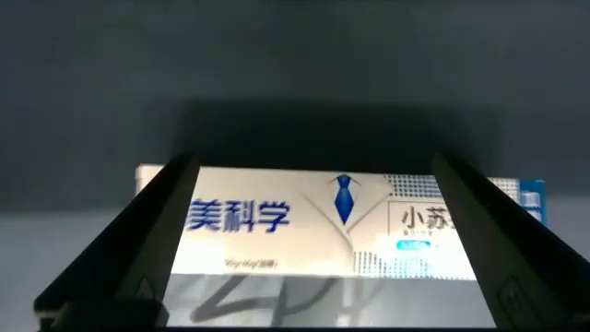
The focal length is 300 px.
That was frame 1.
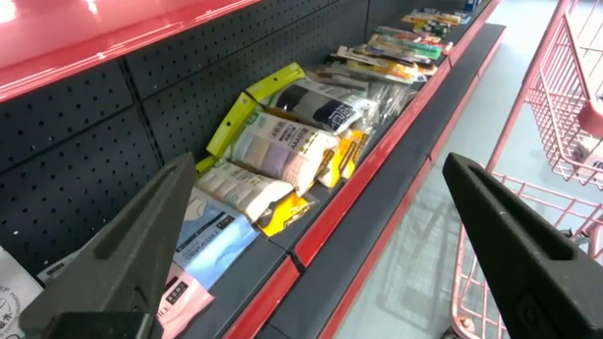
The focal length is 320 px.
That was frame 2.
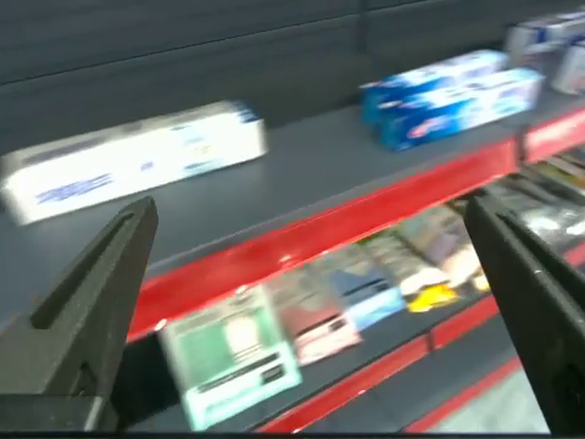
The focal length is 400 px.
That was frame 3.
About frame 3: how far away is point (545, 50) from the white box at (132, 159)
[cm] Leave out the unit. 55.1
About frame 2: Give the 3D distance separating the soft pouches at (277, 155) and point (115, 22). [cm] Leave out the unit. 45.7
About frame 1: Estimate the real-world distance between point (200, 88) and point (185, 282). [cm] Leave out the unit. 13.2
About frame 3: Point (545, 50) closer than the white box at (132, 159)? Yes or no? No.
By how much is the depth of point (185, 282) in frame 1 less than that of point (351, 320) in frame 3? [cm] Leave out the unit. 53.0
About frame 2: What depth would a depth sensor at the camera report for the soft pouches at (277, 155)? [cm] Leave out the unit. 60.1
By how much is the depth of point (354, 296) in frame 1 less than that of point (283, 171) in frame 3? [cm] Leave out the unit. 21.5
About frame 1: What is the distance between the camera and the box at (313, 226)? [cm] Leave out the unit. 15.9
